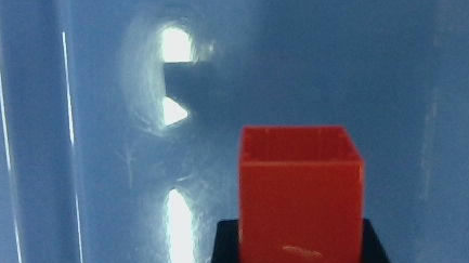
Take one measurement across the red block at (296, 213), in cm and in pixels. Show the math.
True size ≈ 3.1 cm
Opposite edges: (239, 213), (363, 213)
Apparent size = 363 − 239 = 124 px
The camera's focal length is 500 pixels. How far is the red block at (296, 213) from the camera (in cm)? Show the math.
Distance = focal length × true size ÷ apparent size = 500 × 3.1 ÷ 124 = 12.5 cm
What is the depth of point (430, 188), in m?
0.222
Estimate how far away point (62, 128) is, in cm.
20.8
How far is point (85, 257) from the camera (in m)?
0.224
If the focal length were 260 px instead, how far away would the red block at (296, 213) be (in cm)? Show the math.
Distance = focal length × true size ÷ apparent size = 260 × 3.1 ÷ 124 = 6.5 cm
